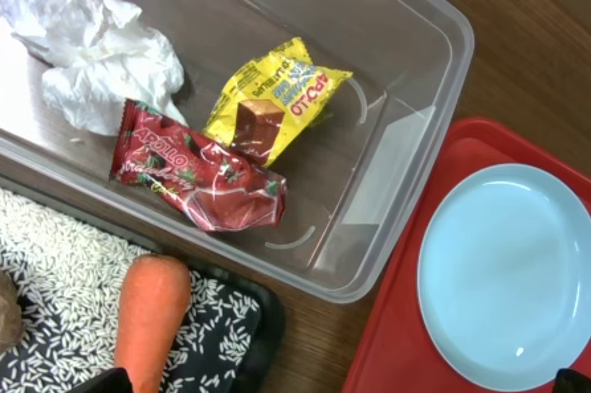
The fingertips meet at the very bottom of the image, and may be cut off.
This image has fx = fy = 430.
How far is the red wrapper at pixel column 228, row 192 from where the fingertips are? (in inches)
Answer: 7.5 inches away.
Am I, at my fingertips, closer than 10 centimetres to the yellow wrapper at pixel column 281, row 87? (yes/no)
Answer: No
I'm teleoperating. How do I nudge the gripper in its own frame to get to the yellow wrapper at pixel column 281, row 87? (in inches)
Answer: You'd move 1.6 inches left, 1.5 inches up and 8.7 inches forward.
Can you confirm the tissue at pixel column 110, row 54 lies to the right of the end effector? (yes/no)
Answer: No
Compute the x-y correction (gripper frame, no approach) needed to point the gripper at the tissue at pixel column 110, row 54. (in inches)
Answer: To line the gripper up with the tissue at pixel column 110, row 54 in its own frame, it should move 5.3 inches left and 2.4 inches up.
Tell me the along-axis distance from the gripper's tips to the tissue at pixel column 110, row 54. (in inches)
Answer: Around 7.7 inches to go.
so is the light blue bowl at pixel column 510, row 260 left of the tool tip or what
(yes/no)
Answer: No
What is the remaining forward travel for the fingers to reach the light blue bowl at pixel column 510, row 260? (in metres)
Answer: 0.255 metres or so.
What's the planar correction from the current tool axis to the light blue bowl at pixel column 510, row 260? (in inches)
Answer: Go 5.6 inches right and 4.2 inches down.
